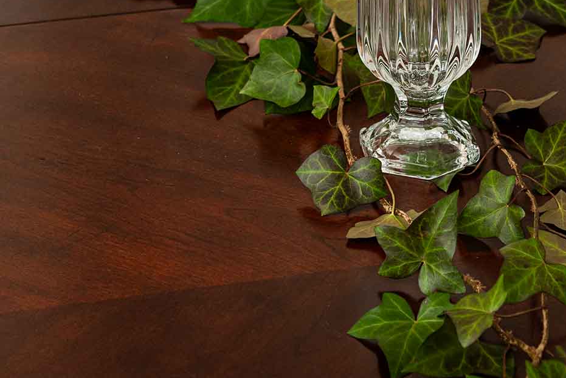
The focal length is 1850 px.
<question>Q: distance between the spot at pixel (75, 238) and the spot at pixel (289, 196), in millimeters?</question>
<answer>about 113 millimeters</answer>
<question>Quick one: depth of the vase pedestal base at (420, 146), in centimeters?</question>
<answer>about 98.8 centimeters</answer>
